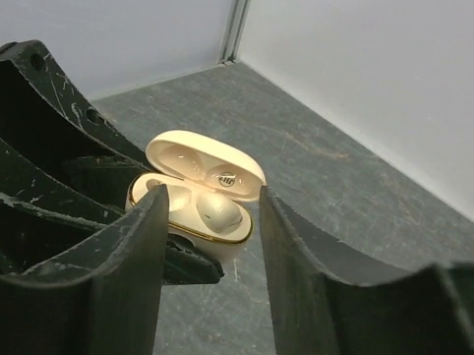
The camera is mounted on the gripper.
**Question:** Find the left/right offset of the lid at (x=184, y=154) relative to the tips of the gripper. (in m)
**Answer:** 0.012 metres left

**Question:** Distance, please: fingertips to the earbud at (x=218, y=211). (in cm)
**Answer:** 0.9 centimetres

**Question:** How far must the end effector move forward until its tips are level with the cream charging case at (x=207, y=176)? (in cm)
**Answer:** 1.5 centimetres

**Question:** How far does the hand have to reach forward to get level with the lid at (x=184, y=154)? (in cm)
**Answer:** 2.0 centimetres

